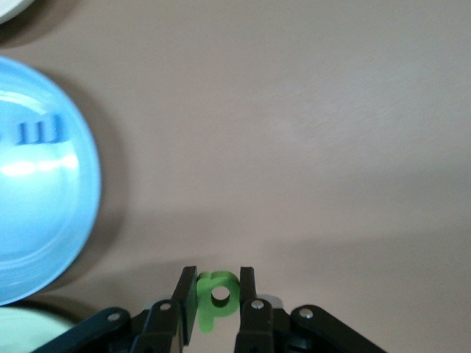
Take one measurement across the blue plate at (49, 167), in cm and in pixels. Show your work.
Actual span ~ 15.8 cm
Opposite edges: (50, 81), (50, 282)
Span in pixels = 282 - 81 = 201 px
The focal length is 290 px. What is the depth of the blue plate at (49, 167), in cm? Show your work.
Distance from the camera = focal length * actual span / span in pixels = 290 * 15.8 / 201 = 22.8 cm
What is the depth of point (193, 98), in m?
0.248
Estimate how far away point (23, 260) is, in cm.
24.4
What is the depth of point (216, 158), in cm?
25.0
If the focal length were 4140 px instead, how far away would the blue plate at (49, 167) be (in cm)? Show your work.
Distance from the camera = focal length * actual span / span in pixels = 4140 * 15.8 / 201 = 325.4 cm
